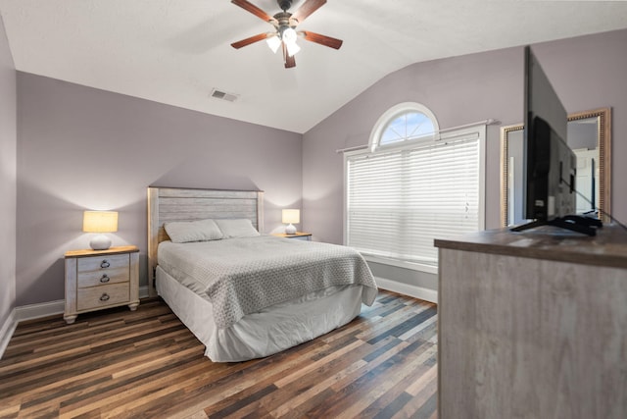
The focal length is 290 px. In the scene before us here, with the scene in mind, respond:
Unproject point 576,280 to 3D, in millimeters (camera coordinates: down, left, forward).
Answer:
(172, -640, 708)

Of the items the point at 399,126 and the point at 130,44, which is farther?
the point at 399,126

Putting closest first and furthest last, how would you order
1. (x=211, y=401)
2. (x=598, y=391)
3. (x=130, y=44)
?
(x=598, y=391), (x=211, y=401), (x=130, y=44)

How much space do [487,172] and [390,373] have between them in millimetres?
2214

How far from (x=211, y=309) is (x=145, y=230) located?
198cm

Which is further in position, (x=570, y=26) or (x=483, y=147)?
(x=483, y=147)

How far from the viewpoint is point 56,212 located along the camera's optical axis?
3.04m

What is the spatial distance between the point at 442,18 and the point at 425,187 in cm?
174

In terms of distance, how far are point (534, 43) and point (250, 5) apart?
257 cm

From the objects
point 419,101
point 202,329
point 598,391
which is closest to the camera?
point 598,391

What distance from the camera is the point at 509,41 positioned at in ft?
8.92

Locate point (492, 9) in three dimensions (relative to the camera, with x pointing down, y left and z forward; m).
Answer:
(-1.56, -1.40, 2.28)

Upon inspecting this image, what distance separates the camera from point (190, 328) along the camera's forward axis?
2521 mm

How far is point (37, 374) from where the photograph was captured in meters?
1.96

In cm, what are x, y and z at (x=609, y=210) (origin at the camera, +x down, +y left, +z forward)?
(1, -237, 232)

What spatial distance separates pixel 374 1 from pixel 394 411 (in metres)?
2.94

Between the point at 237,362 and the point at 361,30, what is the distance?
10.2 ft

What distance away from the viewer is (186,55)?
2975 millimetres

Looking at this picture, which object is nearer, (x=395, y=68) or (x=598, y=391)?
(x=598, y=391)

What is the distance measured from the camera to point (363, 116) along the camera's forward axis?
414 cm

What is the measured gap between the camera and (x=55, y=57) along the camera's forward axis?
2.77 metres

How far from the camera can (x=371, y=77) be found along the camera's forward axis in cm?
382

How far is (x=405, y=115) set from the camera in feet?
12.4
